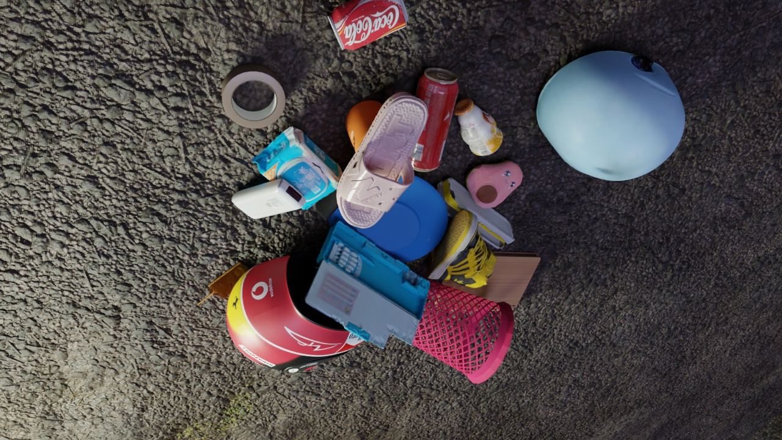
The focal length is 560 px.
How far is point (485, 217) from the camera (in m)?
1.082
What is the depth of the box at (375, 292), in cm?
101.4
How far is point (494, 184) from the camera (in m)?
1.042
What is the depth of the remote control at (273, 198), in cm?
94.1
